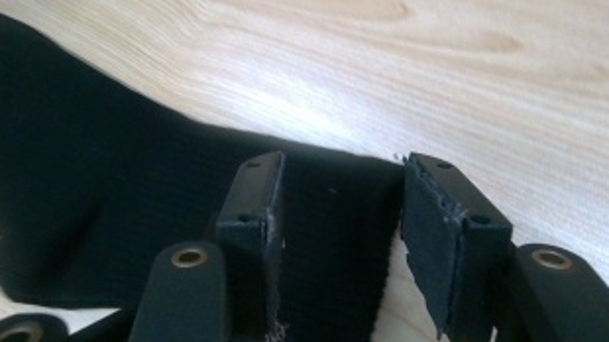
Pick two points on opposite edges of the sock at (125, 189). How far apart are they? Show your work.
Physical size ≈ 9.0 cm
Opposite edges: (81, 308), (157, 105)
Size in the image = √((157 - 81)² + (308 - 105)²) = 217 px
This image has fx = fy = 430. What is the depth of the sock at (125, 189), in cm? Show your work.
Distance = focal length × physical size / size in the image = 430 × 9.0 / 217 = 17.8 cm
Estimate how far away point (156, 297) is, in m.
0.062
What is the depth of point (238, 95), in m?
0.194
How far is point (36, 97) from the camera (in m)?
0.202
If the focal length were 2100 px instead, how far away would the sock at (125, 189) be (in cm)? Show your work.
Distance = focal length × physical size / size in the image = 2100 × 9.0 / 217 = 87.1 cm
